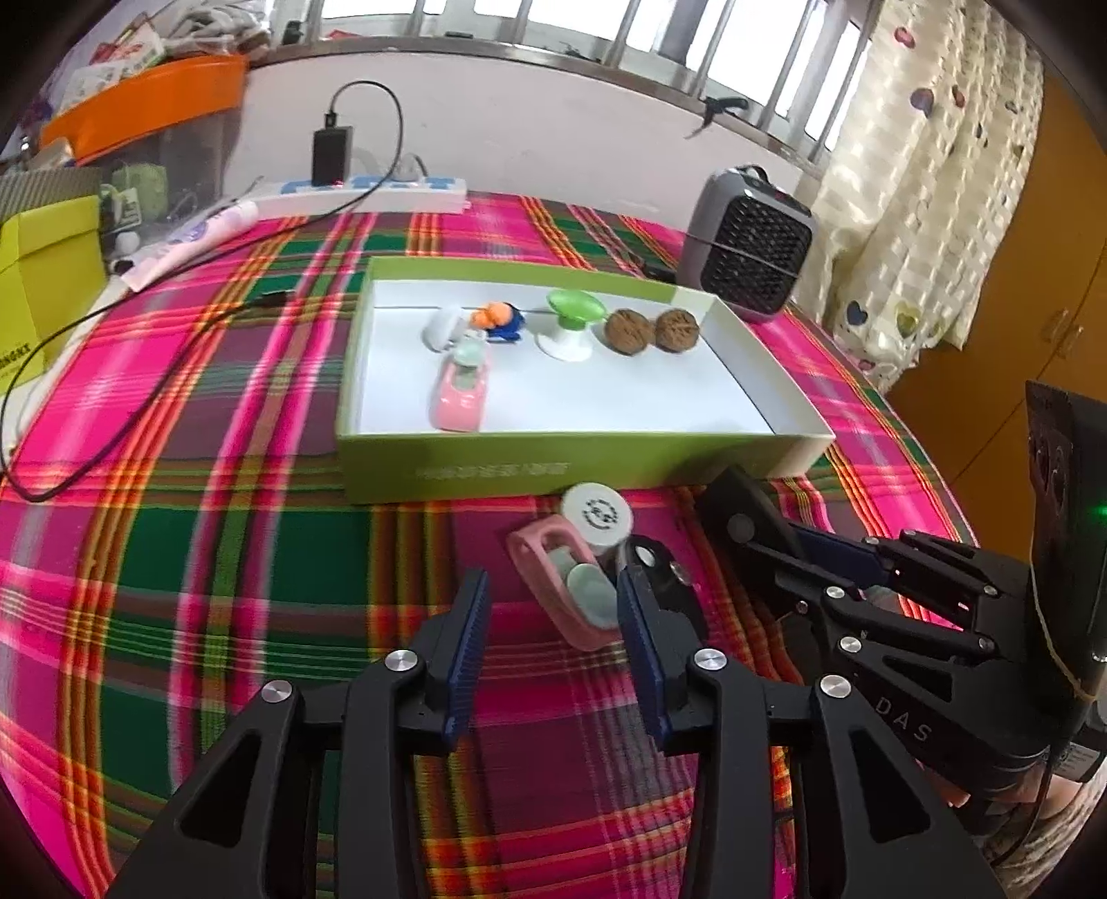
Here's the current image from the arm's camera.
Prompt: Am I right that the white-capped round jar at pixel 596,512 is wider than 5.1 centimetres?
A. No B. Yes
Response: A.

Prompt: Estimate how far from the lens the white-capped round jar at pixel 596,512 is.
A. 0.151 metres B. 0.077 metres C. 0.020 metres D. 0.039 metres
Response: A.

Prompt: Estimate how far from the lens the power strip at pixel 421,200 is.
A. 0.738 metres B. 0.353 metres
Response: B.

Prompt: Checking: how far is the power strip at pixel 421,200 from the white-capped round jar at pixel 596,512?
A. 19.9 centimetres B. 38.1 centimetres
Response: B.

